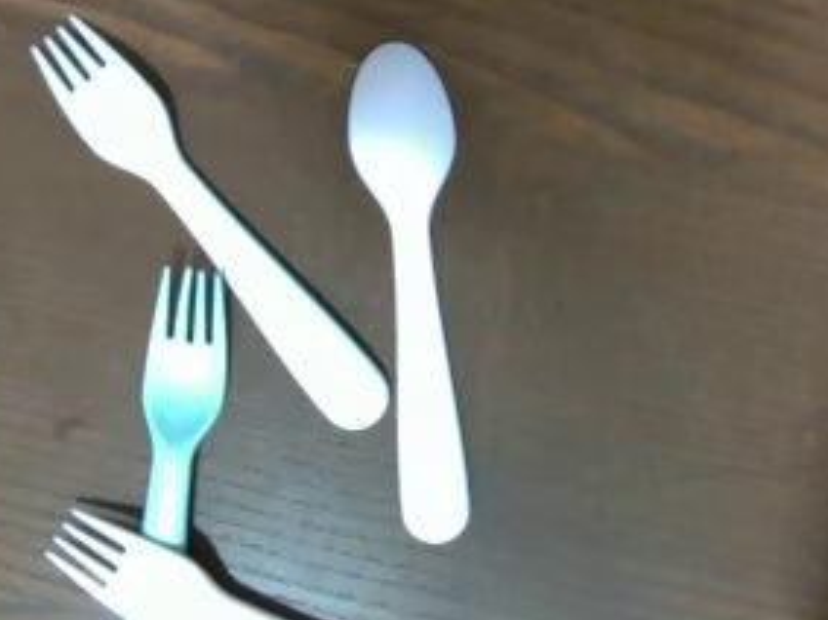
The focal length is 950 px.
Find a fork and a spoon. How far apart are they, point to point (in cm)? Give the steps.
Fork: pixel (150, 583), depth ≈ 30.1 cm
Spoon: pixel (399, 97), depth ≈ 30.2 cm
Gap across the image ≈ 17.3 cm
Depth gap = 30.2 - 30.1 = 0.1 cm
Distance = sqrt(gap across the image^2 + depth gap^2) = sqrt(17.3^2 + 0.1^2) = 17.3 cm
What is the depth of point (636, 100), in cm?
31.1
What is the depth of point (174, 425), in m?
0.301
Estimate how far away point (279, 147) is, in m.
0.306
